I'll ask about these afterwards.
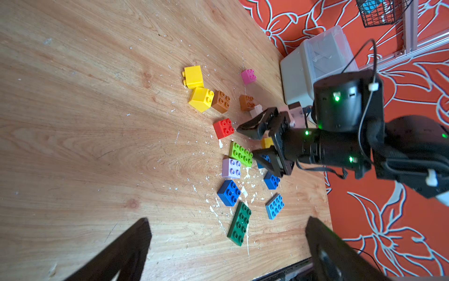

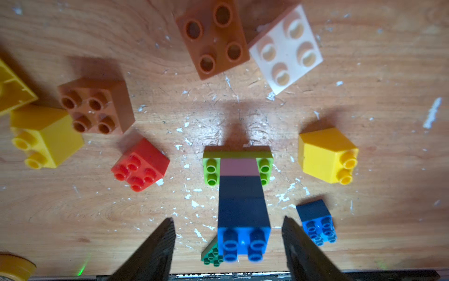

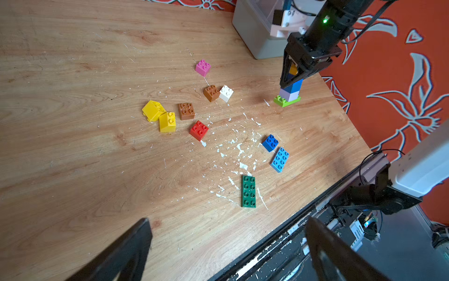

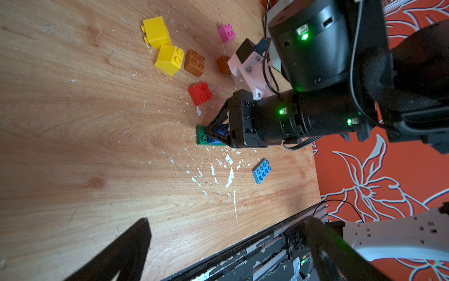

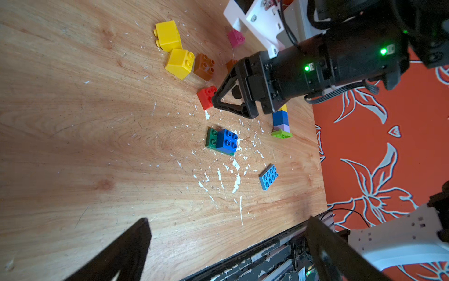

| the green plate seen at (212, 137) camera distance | 28.1 centimeters |
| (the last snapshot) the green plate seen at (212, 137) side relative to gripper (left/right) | Left |
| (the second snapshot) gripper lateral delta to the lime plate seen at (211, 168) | Left 1.4 centimeters |
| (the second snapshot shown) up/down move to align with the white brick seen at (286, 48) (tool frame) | Up 8.9 centimeters |
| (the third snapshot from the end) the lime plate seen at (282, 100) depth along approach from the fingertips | 36.1 centimeters |
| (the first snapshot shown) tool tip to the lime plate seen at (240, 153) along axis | 22.6 centimeters |
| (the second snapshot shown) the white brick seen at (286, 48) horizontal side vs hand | Right |
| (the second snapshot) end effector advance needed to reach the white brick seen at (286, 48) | 3.7 centimeters |
